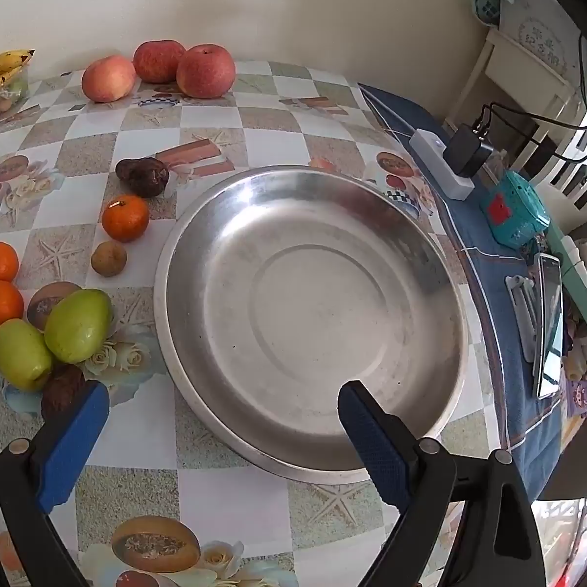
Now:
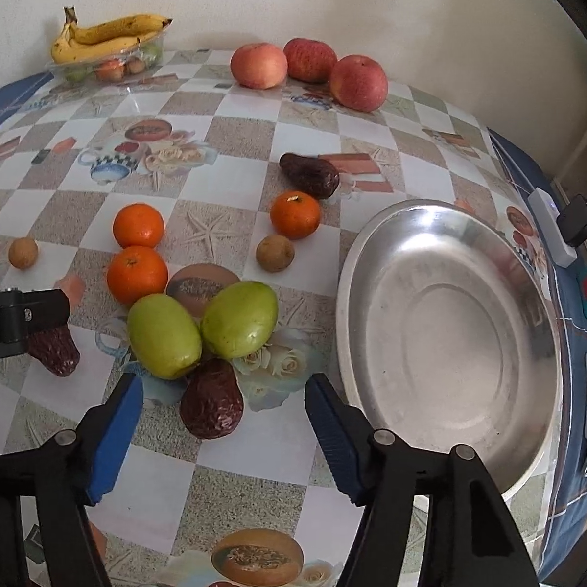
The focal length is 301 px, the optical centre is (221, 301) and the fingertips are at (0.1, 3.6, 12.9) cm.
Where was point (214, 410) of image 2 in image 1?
[59, 410]
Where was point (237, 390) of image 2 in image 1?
[78, 390]
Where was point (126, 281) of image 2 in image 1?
out of view
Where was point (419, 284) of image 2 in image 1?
[266, 252]
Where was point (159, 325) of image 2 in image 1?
[8, 347]
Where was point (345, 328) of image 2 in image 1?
[164, 315]
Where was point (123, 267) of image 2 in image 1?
out of view
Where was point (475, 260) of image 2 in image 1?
[332, 213]
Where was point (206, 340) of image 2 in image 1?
[50, 350]
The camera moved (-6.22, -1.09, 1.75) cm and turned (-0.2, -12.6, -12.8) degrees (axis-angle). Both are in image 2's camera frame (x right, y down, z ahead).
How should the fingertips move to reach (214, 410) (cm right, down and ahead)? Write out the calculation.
In image 1: (59, 410)
Lens distortion: too large to triangulate
Depth: about 13.7 cm
Right of the camera: about -0.3 cm
Down from the camera: about 5.2 cm
Offset = (right, down, depth) - fingertips = (-0.3, 5.2, 13.7) - (0.1, 3.6, 12.9) = (-0.4, 1.6, 0.8) cm
Is that point where the fingertips would close? maybe
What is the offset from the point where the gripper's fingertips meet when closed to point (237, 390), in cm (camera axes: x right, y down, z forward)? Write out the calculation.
In image 1: (78, 390)
Lens distortion: too large to triangulate
Depth: about 14.8 cm
Right of the camera = (x - centre x) * depth / focal length = (237 - 221) * 14.8 / 301 = 0.8 cm
Down from the camera = (y - centre y) * depth / focal length = (390 - 301) * 14.8 / 301 = 4.4 cm
Offset = (right, down, depth) - fingertips = (0.8, 4.4, 14.8) - (0.1, 3.6, 12.9) = (0.7, 0.8, 1.9) cm
Is that point where the fingertips would close? no
